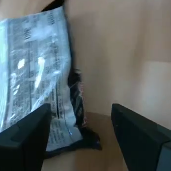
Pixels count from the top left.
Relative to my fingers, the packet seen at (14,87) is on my left.
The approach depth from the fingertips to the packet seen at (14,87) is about 1.4 cm.
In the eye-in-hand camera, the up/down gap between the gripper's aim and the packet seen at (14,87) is 1.2 cm up.
